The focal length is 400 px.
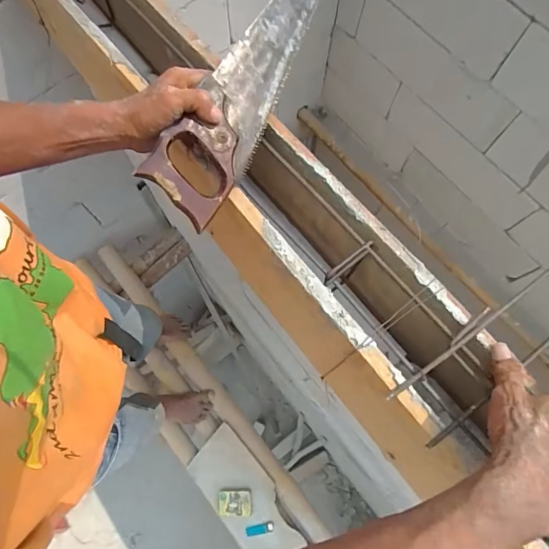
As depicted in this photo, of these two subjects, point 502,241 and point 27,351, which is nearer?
point 27,351

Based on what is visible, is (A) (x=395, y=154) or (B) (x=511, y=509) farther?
(A) (x=395, y=154)

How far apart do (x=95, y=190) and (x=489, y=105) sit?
4.025ft

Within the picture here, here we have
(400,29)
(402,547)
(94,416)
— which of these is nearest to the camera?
(402,547)

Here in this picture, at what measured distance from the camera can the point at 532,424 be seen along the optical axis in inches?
12.39

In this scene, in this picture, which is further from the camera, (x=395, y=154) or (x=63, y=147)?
(x=395, y=154)

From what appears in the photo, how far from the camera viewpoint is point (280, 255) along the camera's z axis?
434mm

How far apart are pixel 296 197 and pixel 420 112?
112.7 cm

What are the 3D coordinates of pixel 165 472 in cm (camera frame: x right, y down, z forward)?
(-33.4, 59.7, 123.5)

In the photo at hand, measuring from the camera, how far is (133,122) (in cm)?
40.7

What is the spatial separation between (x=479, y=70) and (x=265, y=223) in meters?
1.085

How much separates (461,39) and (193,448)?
1.451 meters

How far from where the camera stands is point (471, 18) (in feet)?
3.593

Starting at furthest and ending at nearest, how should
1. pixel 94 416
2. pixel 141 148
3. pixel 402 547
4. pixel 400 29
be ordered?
pixel 400 29, pixel 141 148, pixel 94 416, pixel 402 547

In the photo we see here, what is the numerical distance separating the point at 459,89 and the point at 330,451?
222.5cm

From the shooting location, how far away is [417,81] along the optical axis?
4.388 ft

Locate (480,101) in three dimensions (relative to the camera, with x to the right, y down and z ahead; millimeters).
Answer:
(614, -519, 1218)

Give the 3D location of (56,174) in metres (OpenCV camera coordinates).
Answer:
(-0.625, -0.289, 1.127)

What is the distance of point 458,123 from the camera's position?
4.385ft

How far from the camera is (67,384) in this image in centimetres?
35.1

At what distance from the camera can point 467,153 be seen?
1401 mm

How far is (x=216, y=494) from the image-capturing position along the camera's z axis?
1204mm

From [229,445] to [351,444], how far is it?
156.9cm
